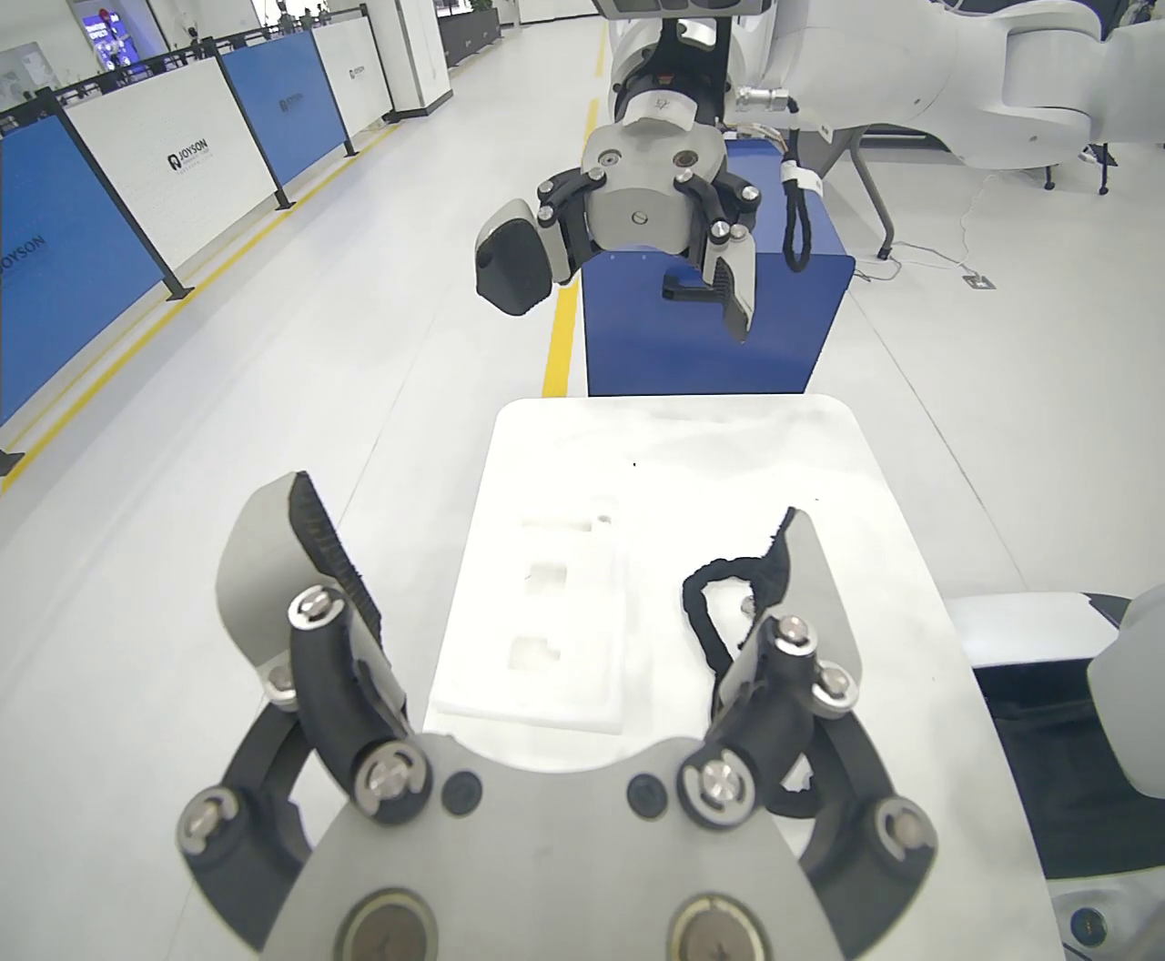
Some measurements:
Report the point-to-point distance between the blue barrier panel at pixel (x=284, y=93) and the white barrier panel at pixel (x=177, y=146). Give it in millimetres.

roughly 1301 millimetres

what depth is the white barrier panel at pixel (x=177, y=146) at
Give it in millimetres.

I'd estimate 2669 millimetres.

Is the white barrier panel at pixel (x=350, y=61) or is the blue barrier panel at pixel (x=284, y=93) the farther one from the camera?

The farther one is the white barrier panel.

